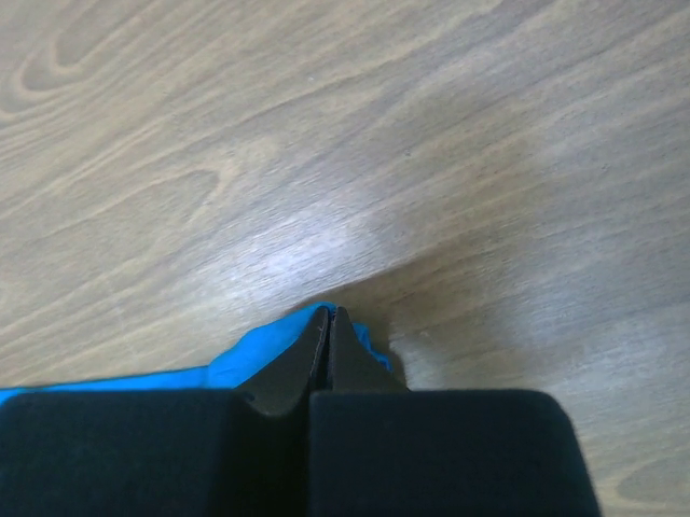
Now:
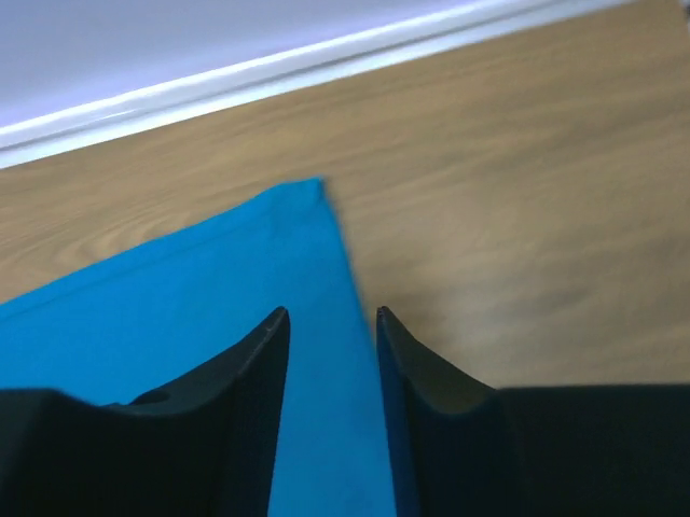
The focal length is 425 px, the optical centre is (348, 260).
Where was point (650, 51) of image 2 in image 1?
out of view
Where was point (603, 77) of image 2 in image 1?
out of view
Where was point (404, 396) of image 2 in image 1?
on the gripper
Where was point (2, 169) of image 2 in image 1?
out of view
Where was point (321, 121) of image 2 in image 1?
out of view
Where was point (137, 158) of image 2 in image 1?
out of view
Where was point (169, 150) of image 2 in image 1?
out of view
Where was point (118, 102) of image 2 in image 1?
out of view
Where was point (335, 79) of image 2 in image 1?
out of view
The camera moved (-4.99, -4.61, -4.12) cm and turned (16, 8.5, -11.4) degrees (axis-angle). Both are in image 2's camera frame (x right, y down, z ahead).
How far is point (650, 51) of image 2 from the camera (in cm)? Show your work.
Same point in image 1: out of view, so can't triangulate
Estimated depth ≈ 19.8 cm
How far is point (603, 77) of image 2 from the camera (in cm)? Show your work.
Same point in image 1: out of view, so can't triangulate
Estimated depth ≈ 20.0 cm
